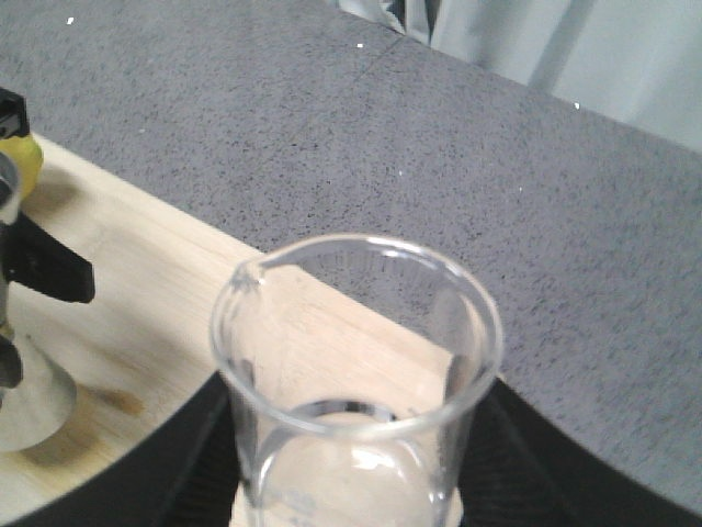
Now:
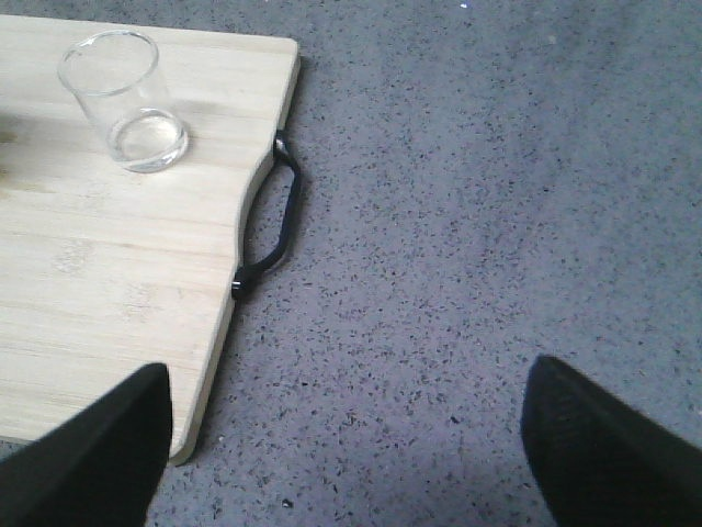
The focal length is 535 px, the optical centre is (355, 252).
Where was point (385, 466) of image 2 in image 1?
out of view
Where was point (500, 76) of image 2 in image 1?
out of view
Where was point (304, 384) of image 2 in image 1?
out of view
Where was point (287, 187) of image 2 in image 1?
out of view
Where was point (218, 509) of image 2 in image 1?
out of view
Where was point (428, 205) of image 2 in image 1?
out of view
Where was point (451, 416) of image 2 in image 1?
out of view
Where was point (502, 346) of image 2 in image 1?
out of view
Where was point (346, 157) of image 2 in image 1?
out of view
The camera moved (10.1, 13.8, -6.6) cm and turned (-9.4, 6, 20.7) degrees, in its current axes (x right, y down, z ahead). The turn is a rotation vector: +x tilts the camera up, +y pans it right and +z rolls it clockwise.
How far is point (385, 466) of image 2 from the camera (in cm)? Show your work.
Match in image 1: out of view, so can't triangulate
Depth ≈ 24.1 cm
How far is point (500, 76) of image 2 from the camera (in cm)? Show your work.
Match in image 1: out of view, so can't triangulate
Depth ≈ 37.6 cm
